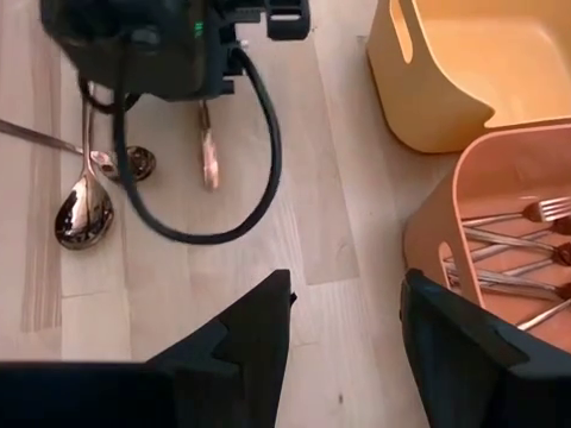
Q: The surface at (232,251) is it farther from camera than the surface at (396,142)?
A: no
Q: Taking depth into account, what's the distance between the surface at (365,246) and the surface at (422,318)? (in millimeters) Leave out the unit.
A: 257
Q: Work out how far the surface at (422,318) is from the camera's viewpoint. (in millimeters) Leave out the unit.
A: 84
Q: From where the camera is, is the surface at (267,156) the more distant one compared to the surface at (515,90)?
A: no
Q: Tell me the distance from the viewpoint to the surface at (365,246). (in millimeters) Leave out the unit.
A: 338
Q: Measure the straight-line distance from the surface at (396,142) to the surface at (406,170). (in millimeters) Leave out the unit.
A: 31
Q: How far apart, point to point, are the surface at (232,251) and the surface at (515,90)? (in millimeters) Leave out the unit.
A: 351
